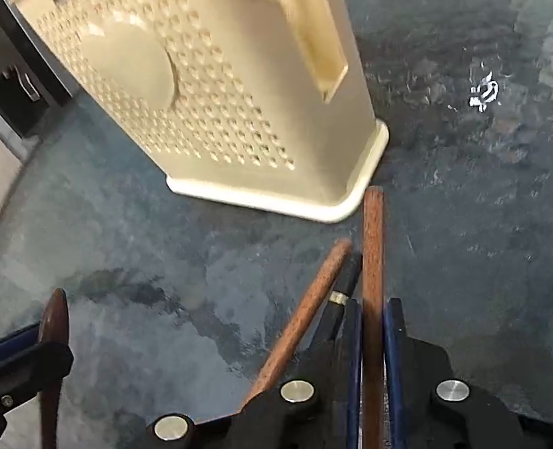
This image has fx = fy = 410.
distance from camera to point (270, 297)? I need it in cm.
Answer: 18.3
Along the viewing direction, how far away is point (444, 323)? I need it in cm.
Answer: 14.1
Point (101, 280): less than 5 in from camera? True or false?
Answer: false
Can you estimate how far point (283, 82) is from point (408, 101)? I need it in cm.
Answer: 11.1
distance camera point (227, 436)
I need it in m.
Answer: 0.070
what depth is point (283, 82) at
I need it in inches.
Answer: 5.1
